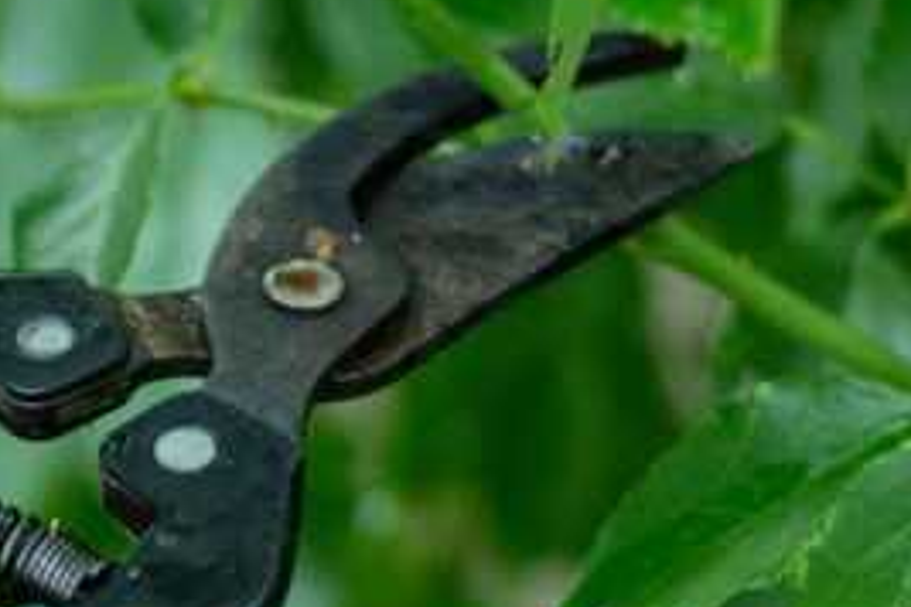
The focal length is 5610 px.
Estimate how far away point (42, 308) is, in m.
0.548
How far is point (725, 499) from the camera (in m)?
0.512
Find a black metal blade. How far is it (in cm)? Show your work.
Location: (513, 230)
Edge pixels: (322, 390), (742, 138)
Span in pixels = √((742 − 322)² + (390 − 138)²) = 490 px
Physical span ≈ 4.8 cm
Distance from the camera = focal length × physical span ÷ span in pixels = 5610 × 4.8 ÷ 490 = 55.0 cm
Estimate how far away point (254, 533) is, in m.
0.523
